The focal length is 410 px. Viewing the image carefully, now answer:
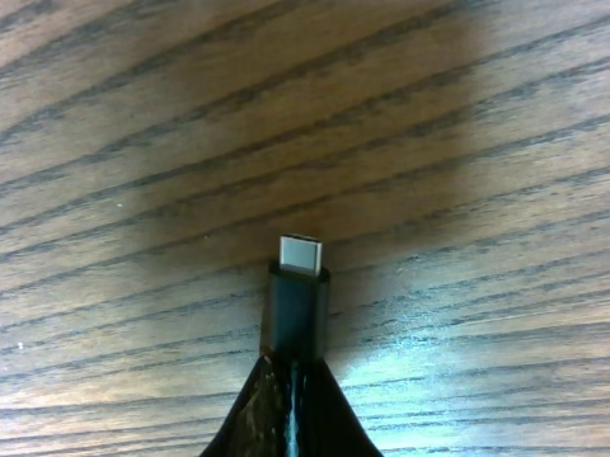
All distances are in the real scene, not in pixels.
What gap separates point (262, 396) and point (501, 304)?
0.170ft

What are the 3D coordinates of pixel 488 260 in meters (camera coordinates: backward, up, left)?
(-0.082, -0.006, -0.036)

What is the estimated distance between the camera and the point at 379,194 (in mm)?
78

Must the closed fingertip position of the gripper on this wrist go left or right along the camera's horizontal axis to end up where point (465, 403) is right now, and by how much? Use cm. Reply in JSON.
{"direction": "right", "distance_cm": 3.9}

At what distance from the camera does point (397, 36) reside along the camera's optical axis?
0.067 meters

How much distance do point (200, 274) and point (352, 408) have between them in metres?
0.049

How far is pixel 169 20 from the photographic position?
68mm

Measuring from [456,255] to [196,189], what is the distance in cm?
5.3

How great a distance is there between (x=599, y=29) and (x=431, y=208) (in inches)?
1.49

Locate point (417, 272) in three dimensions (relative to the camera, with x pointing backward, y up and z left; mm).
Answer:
(-84, -9, -23)

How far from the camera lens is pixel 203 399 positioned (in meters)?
0.103

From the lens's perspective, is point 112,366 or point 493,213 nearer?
point 493,213

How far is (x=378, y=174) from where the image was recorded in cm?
7.6

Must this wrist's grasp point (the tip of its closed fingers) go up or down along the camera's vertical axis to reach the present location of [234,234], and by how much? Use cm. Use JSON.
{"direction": "up", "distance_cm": 3.3}

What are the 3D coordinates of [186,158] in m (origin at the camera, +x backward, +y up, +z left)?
(-0.078, 0.013, 0.022)

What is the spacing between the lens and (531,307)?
3.35 inches

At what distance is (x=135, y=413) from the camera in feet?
0.351

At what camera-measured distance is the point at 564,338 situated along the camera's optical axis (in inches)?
3.45

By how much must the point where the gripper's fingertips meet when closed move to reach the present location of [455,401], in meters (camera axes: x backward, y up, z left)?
(-0.002, -0.006, -0.036)

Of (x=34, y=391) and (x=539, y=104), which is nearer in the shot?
(x=539, y=104)

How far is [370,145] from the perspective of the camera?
7.4cm

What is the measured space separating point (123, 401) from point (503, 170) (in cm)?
10.4

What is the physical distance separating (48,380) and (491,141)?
117 mm

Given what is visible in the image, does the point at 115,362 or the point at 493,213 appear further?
the point at 115,362

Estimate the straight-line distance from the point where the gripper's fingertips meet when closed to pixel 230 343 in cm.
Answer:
1.8
